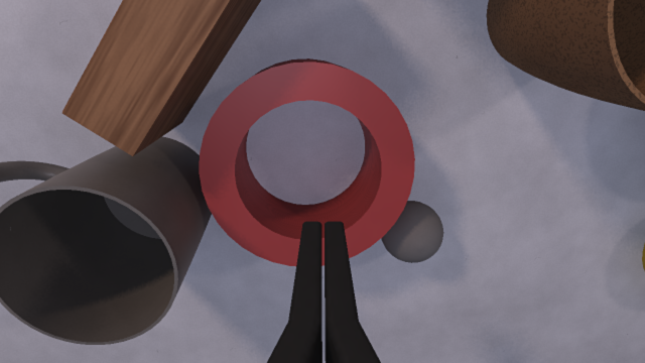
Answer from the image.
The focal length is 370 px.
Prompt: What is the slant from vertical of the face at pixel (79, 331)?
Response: 0°

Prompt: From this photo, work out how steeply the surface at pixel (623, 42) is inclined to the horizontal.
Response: 80°

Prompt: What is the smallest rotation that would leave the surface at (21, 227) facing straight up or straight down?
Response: 89°

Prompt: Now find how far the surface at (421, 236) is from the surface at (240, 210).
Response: 0.107 m

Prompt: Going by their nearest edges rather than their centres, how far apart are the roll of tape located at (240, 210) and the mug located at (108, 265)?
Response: 0.005 m

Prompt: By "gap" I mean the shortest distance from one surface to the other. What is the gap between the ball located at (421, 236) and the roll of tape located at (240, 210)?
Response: 0.008 m

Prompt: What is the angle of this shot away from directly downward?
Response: 21°

